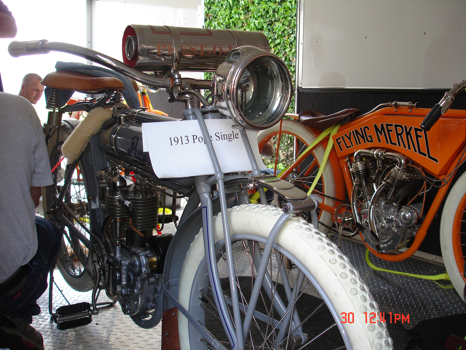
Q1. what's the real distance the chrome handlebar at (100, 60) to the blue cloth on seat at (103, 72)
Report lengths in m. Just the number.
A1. 0.56

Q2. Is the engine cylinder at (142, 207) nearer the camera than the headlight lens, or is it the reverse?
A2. headlight lens

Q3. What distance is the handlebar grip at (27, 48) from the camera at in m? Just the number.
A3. 1.18

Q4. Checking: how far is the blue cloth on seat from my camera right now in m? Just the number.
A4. 1.63

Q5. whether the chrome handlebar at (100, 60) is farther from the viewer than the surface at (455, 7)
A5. No.

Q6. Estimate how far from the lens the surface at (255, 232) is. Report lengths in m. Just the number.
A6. 1.11

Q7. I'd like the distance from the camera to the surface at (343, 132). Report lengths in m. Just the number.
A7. 2.28

